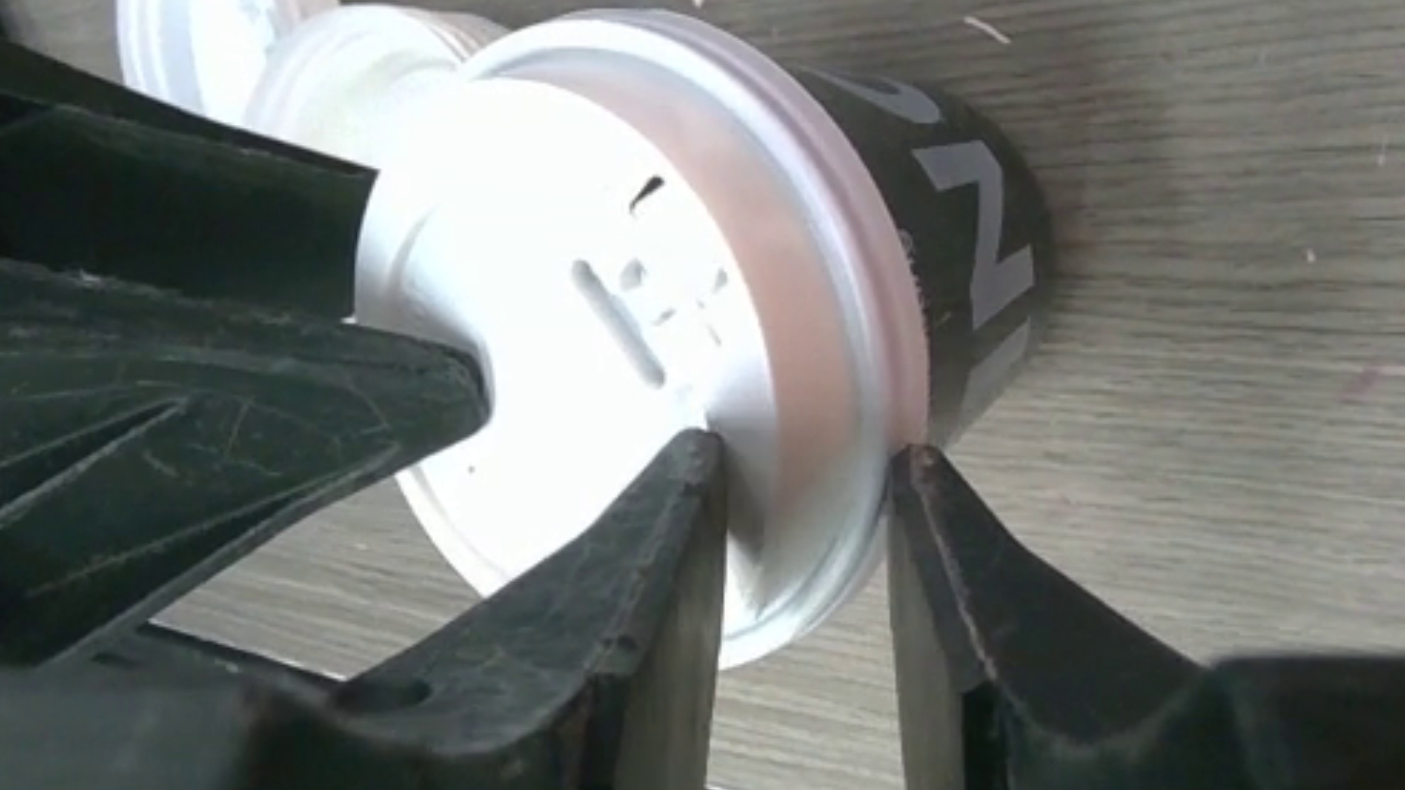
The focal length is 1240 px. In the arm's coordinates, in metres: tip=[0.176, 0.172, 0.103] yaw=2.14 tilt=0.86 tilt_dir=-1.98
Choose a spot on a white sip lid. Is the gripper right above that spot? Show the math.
White sip lid: pixel (619, 236)
Going straight down, the gripper lands at: (804, 472)
Gap right in the image ≈ -0.022 m
Gap up in the image ≈ 0.028 m
Image right, in the arm's axes = (cos(yaw), sin(yaw)) = (cos(2.14), sin(2.14)) = (-0.539, 0.842)
Image up, in the arm's axes = (-sin(yaw), cos(yaw)) = (-0.842, -0.539)
Move = gap right · image right + gap up · image up = -0.022 · (-0.539, 0.842) + 0.028 · (-0.842, -0.539) = (-0.012, -0.034) m
Target = tip + move = (0.176, 0.172) + (-0.012, -0.034) = (0.164, 0.138) m
Length of the move = √((-0.012)² + (-0.034)²) = 0.036 m
Lined up (within 0.02 m)? 0.036 ≥ 0.02, so no
